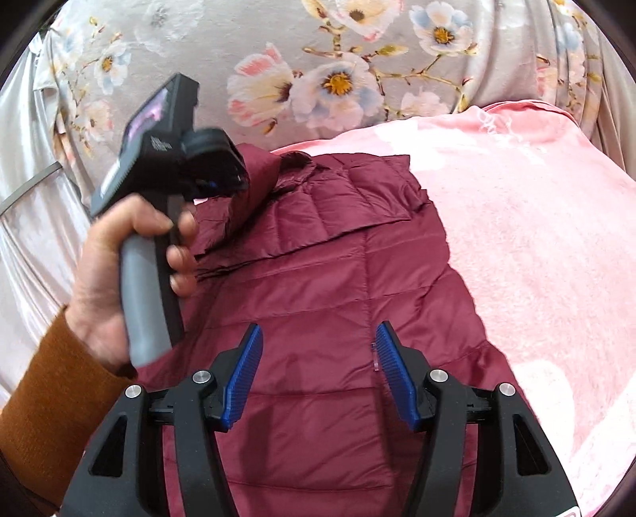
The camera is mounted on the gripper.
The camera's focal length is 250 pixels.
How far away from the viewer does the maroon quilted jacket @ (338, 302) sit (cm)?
About 17.2cm
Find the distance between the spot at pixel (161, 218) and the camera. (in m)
About 0.142m
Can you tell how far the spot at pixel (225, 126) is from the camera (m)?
About 0.525m
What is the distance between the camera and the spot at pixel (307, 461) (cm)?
About 9.1cm
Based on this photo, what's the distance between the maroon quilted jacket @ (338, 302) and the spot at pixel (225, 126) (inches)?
About 22.9in
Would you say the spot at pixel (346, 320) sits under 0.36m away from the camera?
Yes
